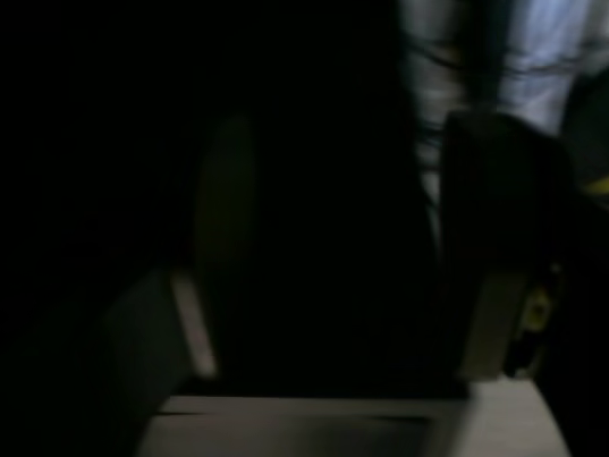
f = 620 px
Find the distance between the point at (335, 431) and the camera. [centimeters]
28 centimeters.
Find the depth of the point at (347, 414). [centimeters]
27 centimeters.
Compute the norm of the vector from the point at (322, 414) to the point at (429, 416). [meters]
0.05 meters.
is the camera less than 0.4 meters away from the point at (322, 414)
Yes.
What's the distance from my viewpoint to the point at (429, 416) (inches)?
11 inches.
